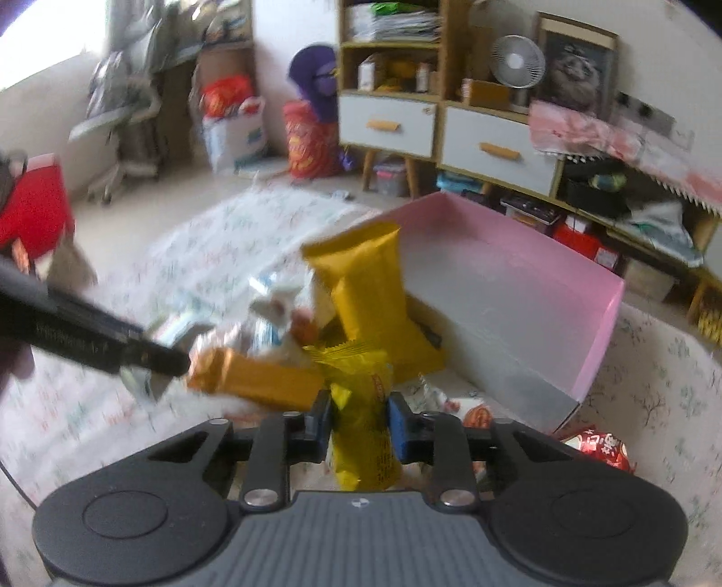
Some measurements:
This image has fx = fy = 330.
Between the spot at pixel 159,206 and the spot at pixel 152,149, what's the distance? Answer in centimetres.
86.6 centimeters
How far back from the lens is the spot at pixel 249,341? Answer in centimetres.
26.7 centimeters
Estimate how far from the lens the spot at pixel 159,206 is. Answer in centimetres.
131.9 centimeters
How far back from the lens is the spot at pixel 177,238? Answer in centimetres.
41.9 centimeters
